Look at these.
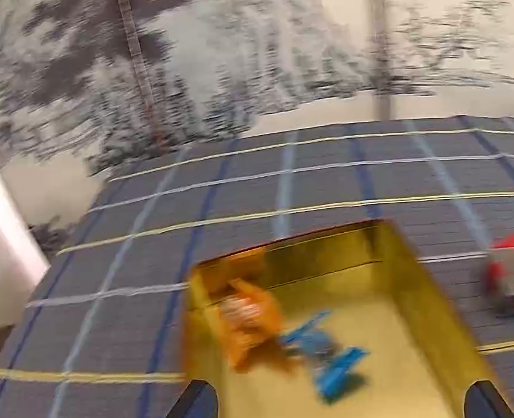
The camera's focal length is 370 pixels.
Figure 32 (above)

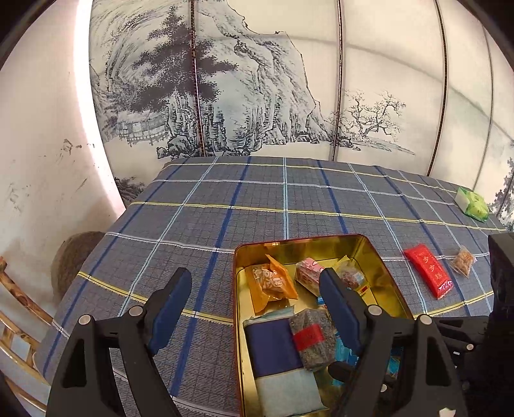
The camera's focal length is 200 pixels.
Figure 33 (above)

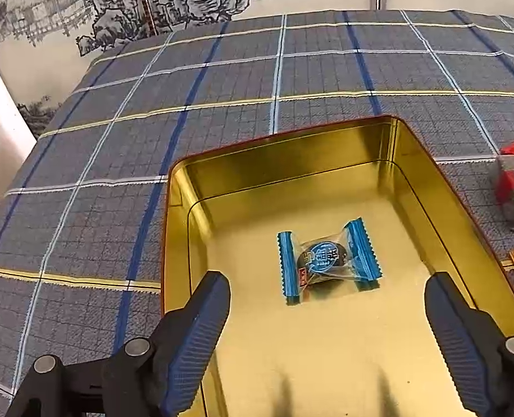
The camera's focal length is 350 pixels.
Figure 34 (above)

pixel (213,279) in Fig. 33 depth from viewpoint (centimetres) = 25.0
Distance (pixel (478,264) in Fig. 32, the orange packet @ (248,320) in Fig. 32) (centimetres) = 21.5
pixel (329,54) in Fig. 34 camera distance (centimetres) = 41.5
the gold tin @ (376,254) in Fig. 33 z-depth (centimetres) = 21.1
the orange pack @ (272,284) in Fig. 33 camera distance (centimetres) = 20.6
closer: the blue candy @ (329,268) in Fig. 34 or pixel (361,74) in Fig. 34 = blue candy @ (329,268) in Fig. 34
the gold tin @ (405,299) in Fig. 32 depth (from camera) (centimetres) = 27.7
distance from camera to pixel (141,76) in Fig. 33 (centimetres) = 49.3
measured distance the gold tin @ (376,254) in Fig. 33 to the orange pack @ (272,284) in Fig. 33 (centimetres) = 13.5
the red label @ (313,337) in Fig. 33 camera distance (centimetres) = 15.0
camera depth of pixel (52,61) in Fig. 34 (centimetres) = 70.1
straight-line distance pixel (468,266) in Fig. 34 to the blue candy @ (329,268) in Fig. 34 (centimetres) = 8.7
